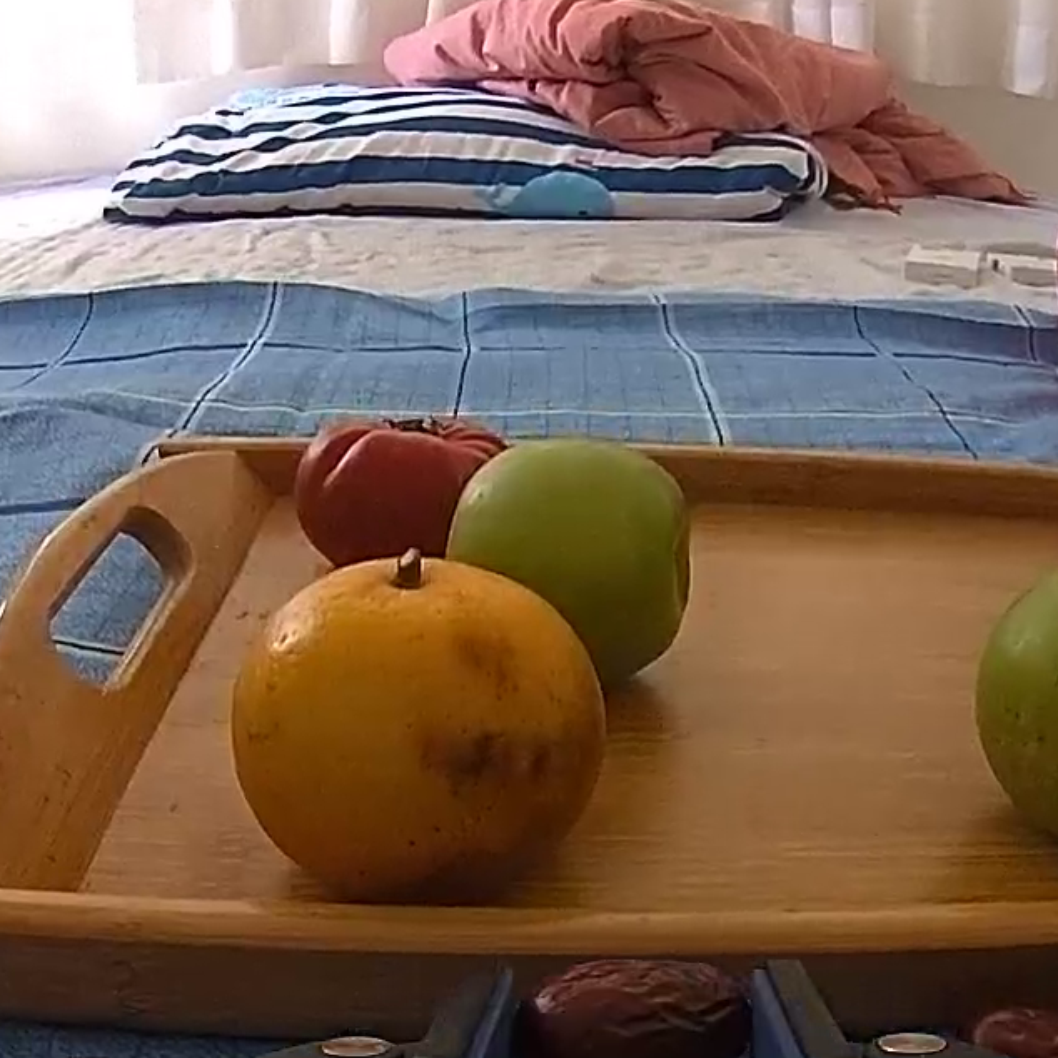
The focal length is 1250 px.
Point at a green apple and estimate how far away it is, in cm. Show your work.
Position in the image: (584, 523)
Edge pixels: (493, 459), (681, 616)
Apparent size = √((681 - 493)² + (616 - 459)²) = 245 px
Physical size ≈ 5.5 cm
Distance = focal length × physical size / apparent size = 1250 × 5.5 / 245 = 28.1 cm
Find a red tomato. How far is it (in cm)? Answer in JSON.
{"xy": [372, 484], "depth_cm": 32.0}
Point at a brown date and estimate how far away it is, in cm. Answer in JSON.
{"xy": [613, 1035], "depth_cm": 14.0}
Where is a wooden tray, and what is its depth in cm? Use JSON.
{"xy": [798, 793], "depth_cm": 26.4}
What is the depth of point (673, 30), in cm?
106.8
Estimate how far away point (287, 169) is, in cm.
107.7
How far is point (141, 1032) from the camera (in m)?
0.193
